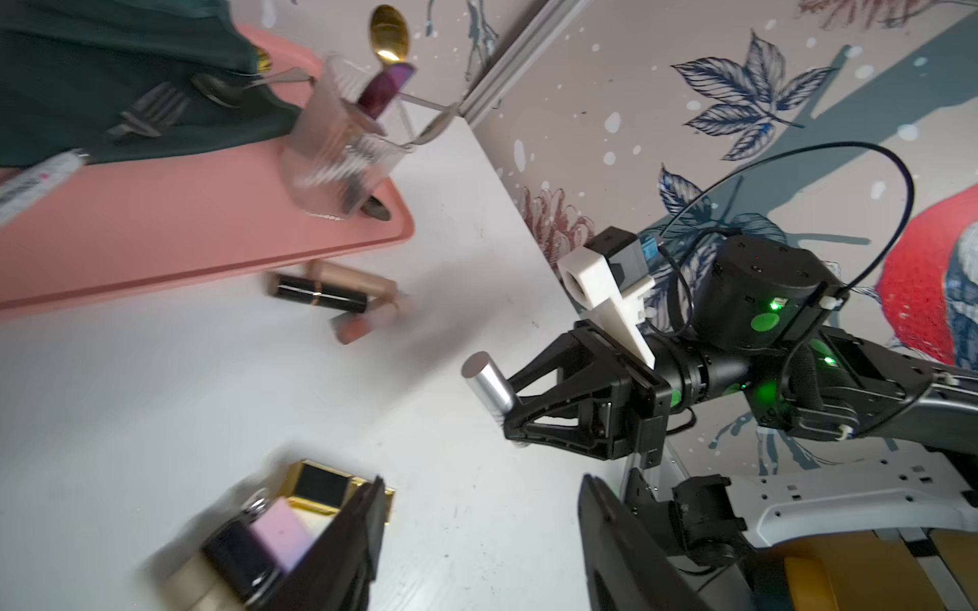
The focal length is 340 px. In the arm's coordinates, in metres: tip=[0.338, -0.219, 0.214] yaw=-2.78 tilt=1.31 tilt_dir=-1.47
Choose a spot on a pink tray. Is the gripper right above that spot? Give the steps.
Pink tray: pixel (154, 223)
Where the gripper would land: (258, 564)
Offset right in the image ≈ -0.140 m
Offset up in the image ≈ 0.174 m
Image right, in the arm's axes = (cos(yaw), sin(yaw)) = (cos(-2.78), sin(-2.78)) = (-0.935, -0.354)
Image up, in the arm's axes = (-sin(yaw), cos(yaw)) = (0.354, -0.935)
Move = offset right * image right + offset up * image up = -0.140 * (-0.935, -0.354) + 0.174 * (0.354, -0.935) = (0.192, -0.113) m
Goal = tip + move = (0.338, -0.219) + (0.192, -0.113) = (0.530, -0.332) m
Length of the move = sqrt(0.192^2 + (-0.113)^2) = 0.223 m
Lined up (within 0.02 m)? 0.223 >= 0.02, so no
